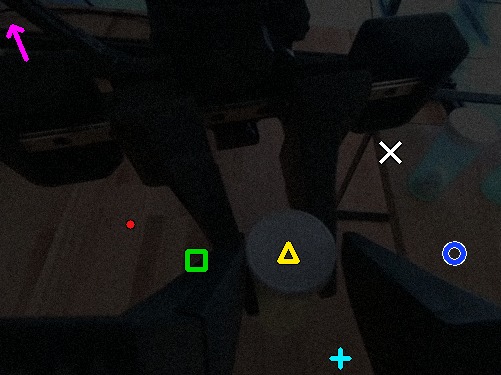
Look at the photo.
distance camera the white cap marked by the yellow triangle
Somewhere near 97 millimeters.

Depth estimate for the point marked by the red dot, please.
Estimated at 366 millimeters.

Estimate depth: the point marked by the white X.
The depth is 247 millimeters.

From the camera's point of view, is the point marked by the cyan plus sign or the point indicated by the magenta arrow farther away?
The point indicated by the magenta arrow is deeper.

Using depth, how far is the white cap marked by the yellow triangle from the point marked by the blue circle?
Estimated: 159 millimeters.

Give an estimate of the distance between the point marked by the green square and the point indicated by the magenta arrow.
It's about 486 millimeters.

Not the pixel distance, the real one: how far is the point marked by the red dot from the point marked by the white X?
Roughly 268 millimeters in a straight line.

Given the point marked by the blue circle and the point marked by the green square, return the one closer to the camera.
Looks like the point marked by the blue circle.

